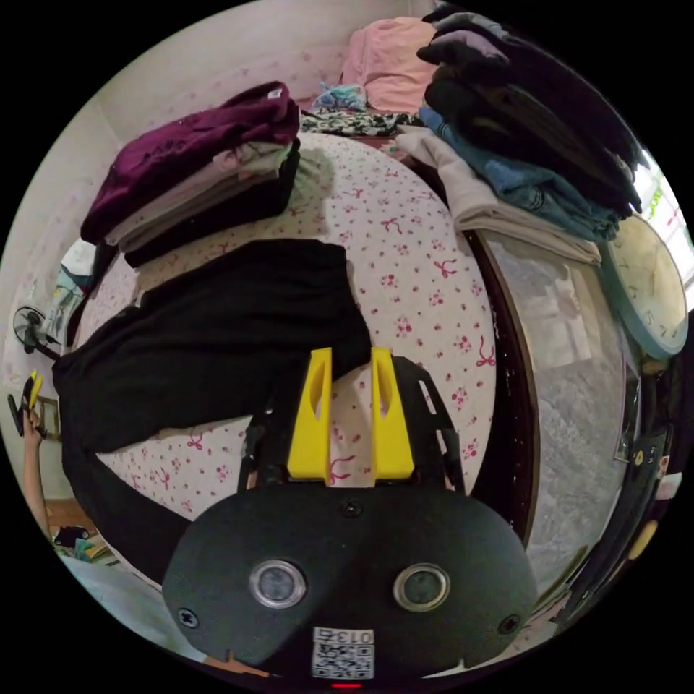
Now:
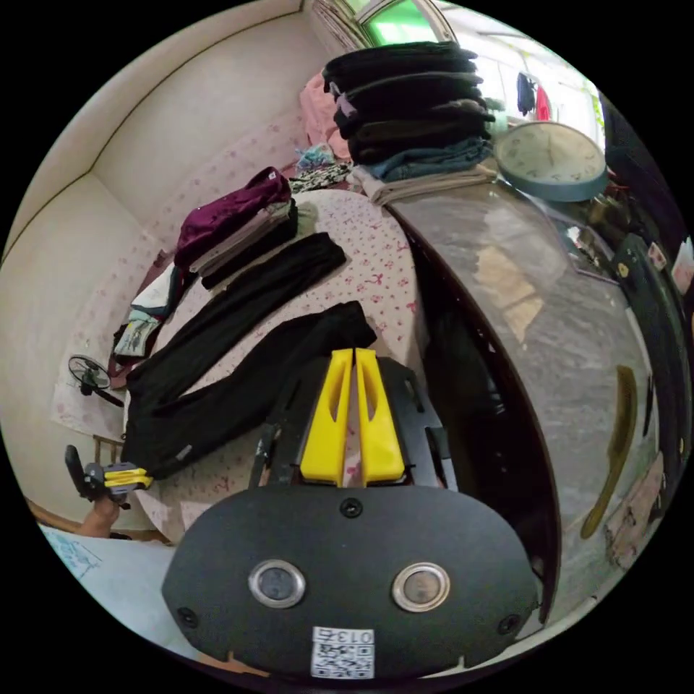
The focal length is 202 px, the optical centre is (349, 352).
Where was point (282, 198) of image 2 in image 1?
[276, 136]
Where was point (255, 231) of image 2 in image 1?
[207, 192]
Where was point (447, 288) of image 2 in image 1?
[511, 450]
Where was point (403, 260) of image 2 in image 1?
[481, 392]
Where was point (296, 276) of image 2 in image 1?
[267, 343]
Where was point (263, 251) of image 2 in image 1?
[219, 227]
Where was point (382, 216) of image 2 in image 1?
[457, 248]
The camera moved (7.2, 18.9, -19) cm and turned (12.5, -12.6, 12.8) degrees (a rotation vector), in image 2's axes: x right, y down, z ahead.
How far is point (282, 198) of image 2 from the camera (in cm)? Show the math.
In image 1: (276, 136)
Lens distortion: too large to triangulate
Depth: about 39.1 cm
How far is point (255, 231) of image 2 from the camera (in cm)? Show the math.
In image 1: (207, 192)
Lens distortion: too large to triangulate
Depth: about 42.4 cm
